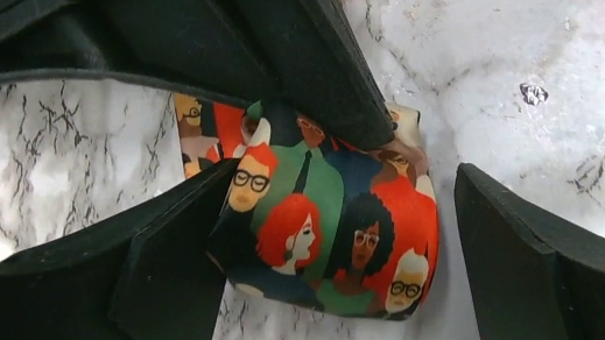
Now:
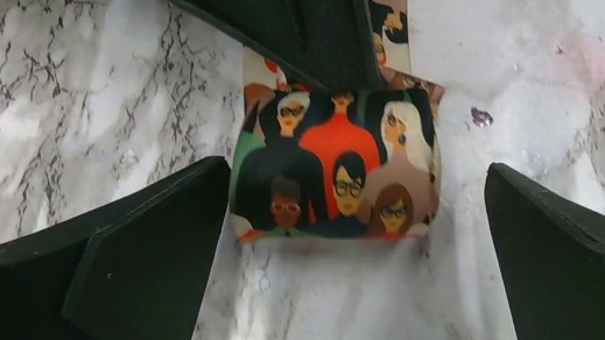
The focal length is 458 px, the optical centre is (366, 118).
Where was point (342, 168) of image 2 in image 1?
moved
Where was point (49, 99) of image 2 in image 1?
[72, 149]
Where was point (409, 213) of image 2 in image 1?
moved
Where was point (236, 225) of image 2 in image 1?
moved
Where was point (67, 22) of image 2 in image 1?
hidden
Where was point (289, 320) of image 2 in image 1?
out of view
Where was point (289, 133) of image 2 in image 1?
moved
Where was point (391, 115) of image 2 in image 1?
moved
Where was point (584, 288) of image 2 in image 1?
on the gripper
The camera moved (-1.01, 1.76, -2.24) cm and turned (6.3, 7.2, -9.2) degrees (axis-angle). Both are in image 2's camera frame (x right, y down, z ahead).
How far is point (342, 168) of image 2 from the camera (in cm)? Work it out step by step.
In image 1: it moved, so can't triangulate
Depth by eye ≈ 12.9 cm
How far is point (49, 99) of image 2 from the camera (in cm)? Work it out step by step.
In image 1: (72, 149)
Lens distortion: small
With the camera's turn undone = (72, 149) rotated by (-6.3, -7.2, 9.2) degrees = (-25, 148)
Disparity in x = -25 - 49 = -74 px
Pixels from centre = -25 - 366 = -391 px
Depth = (focal length * move right - pixels from centre * move ahead) / disparity = (458 * (-1.01) - (-391) * (-2.24)) / (-74) = (-462.58 - 875.84) / (-74) = -1338.42 / (-74) = 18.1 cm
